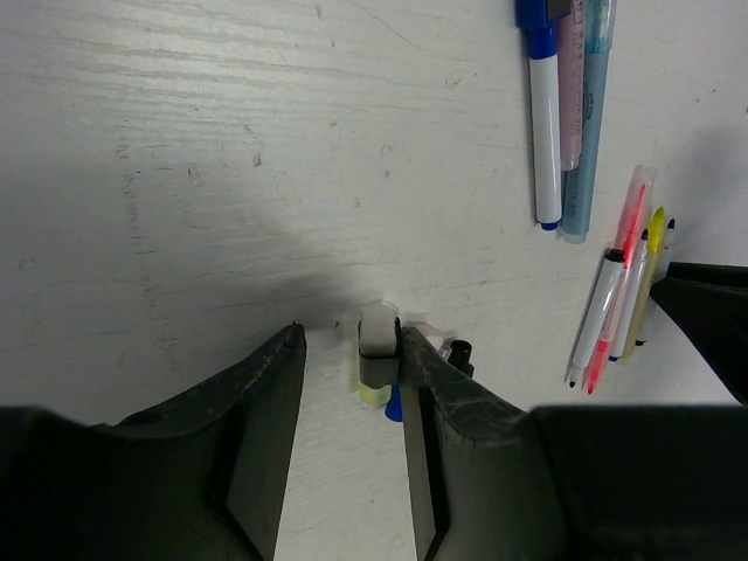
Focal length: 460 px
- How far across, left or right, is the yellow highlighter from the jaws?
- right: 16.9 centimeters
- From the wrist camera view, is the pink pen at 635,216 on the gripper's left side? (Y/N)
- N
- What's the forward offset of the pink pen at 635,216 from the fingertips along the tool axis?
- 10.2 centimeters
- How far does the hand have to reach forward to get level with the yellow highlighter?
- 10.8 centimeters
